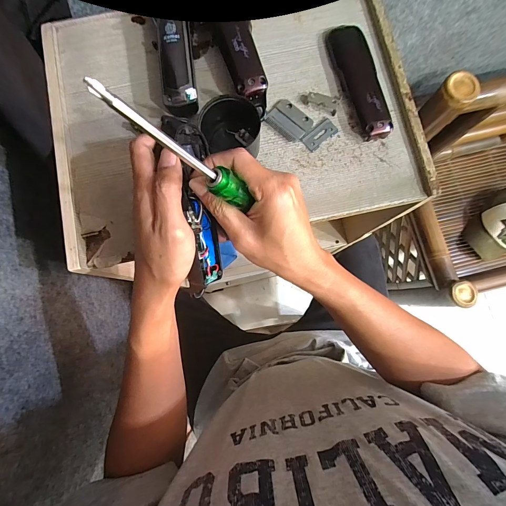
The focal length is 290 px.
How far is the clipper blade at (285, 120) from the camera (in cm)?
32.9
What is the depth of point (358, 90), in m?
0.315
